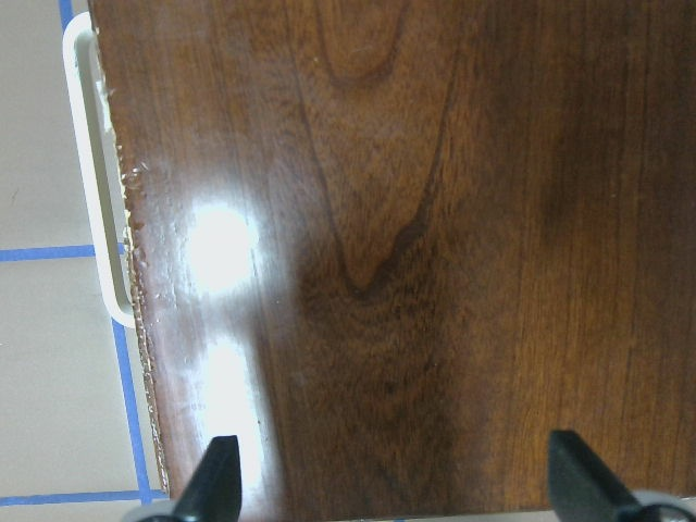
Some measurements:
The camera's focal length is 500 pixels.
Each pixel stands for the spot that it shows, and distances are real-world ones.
* **the spot at (x=337, y=249) distance from the spot at (x=332, y=47):** 8.3 cm.
* **deeper object, the spot at (x=76, y=250) vs the spot at (x=632, y=323):** The spot at (x=76, y=250).
* **the spot at (x=378, y=275) camera distance:** 22.4 cm.
* **distance between the spot at (x=482, y=437) and the spot at (x=76, y=250):** 36.9 cm.
* **the spot at (x=337, y=249) depth value:** 22.1 cm.
* **the spot at (x=177, y=425) depth from viewpoint:** 23.5 cm.
* **front-most of the spot at (x=482, y=437), the spot at (x=332, y=47):** The spot at (x=332, y=47).
